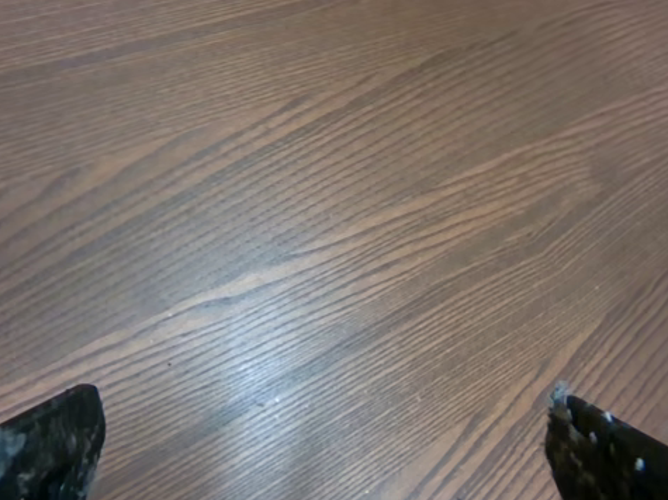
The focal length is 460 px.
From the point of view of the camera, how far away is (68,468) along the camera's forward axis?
0.083 meters

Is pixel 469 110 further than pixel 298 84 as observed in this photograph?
Yes

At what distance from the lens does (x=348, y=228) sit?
0.351 meters

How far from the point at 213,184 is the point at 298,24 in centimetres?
18.4

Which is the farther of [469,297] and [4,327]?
[469,297]

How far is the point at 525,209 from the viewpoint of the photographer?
1.320 feet

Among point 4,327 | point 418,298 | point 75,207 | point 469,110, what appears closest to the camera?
point 4,327

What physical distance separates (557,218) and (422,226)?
13.6cm

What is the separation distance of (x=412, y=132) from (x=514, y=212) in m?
0.113

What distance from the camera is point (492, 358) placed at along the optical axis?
34.2 centimetres

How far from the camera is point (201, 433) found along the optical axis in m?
0.274

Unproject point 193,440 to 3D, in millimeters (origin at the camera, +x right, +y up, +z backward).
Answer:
(-84, -114, -271)

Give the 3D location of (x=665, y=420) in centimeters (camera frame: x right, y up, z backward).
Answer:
(26.5, -13.7, -36.1)

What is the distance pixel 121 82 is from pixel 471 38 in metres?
0.338

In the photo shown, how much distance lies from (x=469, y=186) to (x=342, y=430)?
0.229 meters

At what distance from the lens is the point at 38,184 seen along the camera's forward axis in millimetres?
302

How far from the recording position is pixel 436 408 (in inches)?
12.50

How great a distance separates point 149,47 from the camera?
364mm

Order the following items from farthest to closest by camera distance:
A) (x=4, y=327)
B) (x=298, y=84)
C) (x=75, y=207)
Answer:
(x=298, y=84), (x=75, y=207), (x=4, y=327)

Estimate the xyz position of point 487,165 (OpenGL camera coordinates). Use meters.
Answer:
(0.138, 0.076, -0.411)

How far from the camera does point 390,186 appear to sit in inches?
14.74

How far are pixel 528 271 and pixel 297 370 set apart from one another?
0.689 feet

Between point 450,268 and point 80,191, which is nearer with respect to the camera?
point 80,191
